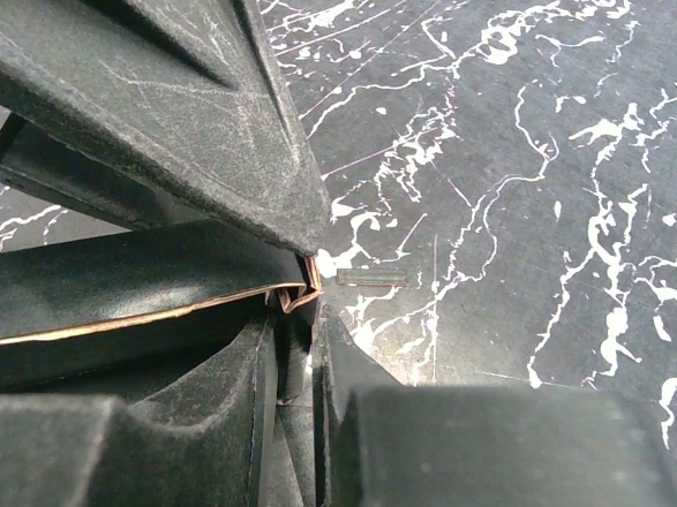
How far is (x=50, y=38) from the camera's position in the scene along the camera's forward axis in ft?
0.260

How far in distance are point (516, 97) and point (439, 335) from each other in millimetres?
168

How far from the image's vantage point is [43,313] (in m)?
0.102

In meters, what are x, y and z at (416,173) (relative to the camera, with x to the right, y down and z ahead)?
(0.038, -0.039, 0.246)

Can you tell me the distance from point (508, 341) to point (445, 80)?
164 millimetres

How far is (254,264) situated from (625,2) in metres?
0.399

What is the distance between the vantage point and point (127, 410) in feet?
0.131

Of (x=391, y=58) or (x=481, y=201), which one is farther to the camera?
(x=391, y=58)

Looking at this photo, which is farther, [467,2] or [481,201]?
[467,2]

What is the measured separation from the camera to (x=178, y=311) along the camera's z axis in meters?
0.108

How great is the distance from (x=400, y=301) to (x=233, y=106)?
0.127 metres

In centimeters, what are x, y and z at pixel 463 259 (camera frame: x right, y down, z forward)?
(5.4, 0.3, 22.2)

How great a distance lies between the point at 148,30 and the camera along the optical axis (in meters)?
0.087

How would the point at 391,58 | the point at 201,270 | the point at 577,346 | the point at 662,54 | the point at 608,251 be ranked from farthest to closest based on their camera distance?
the point at 662,54
the point at 391,58
the point at 608,251
the point at 577,346
the point at 201,270

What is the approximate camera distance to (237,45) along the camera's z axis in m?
0.098

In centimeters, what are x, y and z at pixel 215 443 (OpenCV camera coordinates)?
(-1.5, 2.3, 6.0)

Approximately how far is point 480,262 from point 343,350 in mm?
134

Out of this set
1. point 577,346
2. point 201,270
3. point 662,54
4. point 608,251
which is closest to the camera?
point 201,270

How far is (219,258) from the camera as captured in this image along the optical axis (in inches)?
4.67

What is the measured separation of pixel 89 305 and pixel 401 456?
0.092 metres

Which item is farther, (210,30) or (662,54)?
(662,54)

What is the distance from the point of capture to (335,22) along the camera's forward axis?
0.310 metres

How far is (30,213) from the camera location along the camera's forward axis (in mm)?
200
